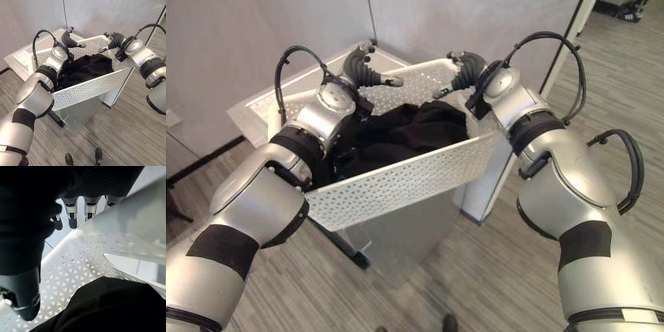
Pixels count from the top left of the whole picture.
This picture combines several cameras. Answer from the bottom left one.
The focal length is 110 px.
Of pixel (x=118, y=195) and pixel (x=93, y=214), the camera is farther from pixel (x=93, y=214).
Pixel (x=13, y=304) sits 7 cm from the camera.
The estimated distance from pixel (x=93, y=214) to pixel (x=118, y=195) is 7 cm.
